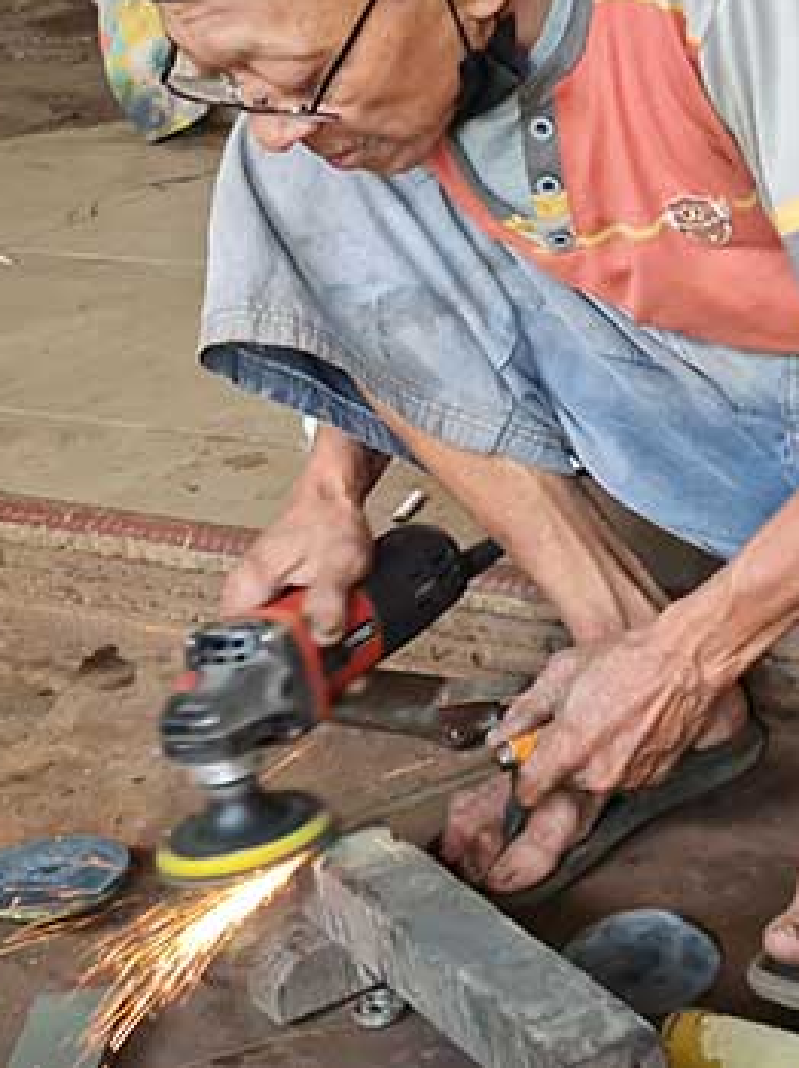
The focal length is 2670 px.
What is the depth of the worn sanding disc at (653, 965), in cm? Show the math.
Opposite edges: (596, 920), (701, 1001)
Physical size ≈ 11.6 cm
Size in pixels = √((701 - 596)² + (1001 - 920)²) = 133 px
Depth = focal length · physical size / size in pixels = 2670 · 11.6 / 133 = 232.9 cm
